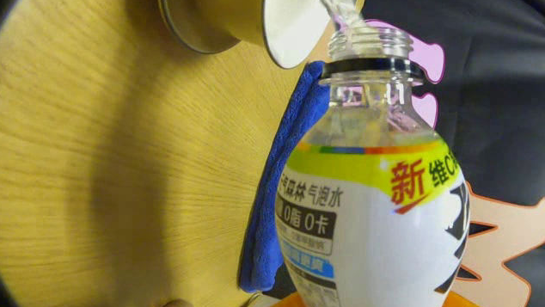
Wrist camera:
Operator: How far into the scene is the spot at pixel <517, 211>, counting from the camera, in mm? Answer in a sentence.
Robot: The spot at pixel <517, 211> sits about 436 millimeters away.
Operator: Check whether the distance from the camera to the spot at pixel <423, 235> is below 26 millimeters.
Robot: No.
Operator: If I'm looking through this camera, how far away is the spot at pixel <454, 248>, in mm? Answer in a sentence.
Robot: I'd estimate 56 millimeters.
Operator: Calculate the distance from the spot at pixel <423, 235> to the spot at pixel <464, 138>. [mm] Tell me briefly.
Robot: Approximately 609 millimeters.
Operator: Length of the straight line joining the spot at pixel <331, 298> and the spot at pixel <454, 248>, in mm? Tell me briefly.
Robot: 38 millimeters
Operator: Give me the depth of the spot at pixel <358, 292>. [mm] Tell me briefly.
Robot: Close to 61 millimeters.
